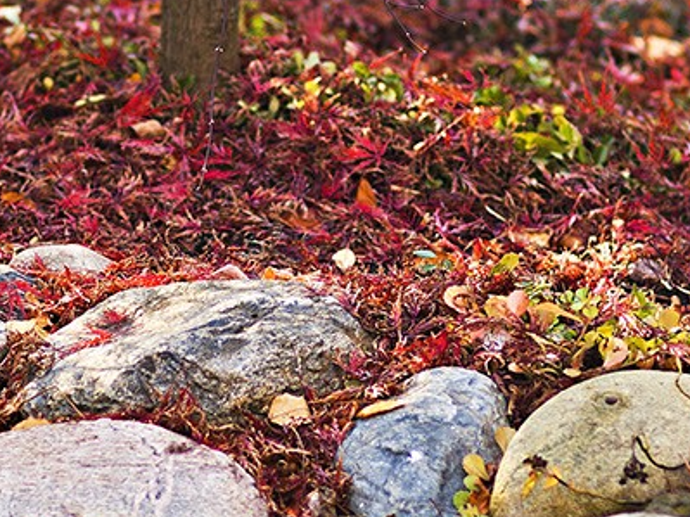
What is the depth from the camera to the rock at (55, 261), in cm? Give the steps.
Edge pixels: (12, 256), (112, 265)
Actual span across the line of sight ≈ 22.4 cm
Apparent span = √((112 - 12)² + (265 - 256)²) = 100 px
Focal length ≈ 2160 px
Distance from the camera = focal length · actual span / apparent span = 2160 · 22.4 / 100 = 483.8 cm
